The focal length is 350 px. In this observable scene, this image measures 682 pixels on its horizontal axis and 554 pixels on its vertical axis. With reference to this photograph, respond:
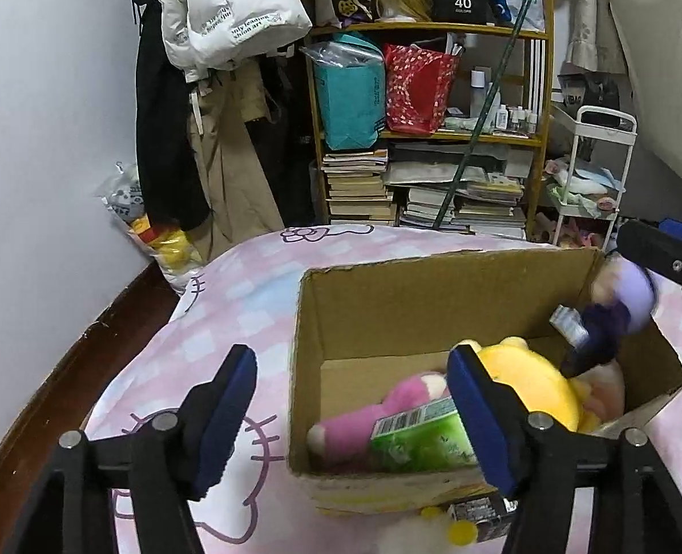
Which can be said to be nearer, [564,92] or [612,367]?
[612,367]

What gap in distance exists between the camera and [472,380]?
92 millimetres

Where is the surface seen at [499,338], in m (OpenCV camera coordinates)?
(0.145, 0.058, 0.298)

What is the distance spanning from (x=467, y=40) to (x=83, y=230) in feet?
4.525

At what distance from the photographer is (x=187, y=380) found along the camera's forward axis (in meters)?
0.324

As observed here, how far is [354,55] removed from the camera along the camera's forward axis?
78.8 centimetres

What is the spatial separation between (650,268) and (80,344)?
1.233 m

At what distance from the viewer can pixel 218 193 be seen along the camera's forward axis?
3.262 feet

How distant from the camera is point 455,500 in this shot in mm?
176

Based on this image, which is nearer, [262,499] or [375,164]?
[262,499]

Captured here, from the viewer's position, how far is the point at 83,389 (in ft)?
2.771

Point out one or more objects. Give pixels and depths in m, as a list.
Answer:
- open brown cardboard box (438, 299): 0.263 m
- round yellow plush toy (535, 390): 0.167 m
- green plastic-wrapped tissue pack (423, 444): 0.163 m
- pink checked cartoon-cat sheet (243, 299): 0.416 m
- pink plush toy (363, 421): 0.195 m
- small dark barcoded packet (483, 513): 0.164 m

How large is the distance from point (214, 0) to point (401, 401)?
748mm

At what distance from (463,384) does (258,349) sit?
280 millimetres

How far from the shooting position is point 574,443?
0.065 m

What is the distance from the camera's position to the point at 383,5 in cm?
76.9

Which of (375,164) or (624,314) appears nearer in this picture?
(624,314)

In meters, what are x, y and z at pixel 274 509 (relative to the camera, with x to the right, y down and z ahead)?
(-0.049, 0.169, 0.212)
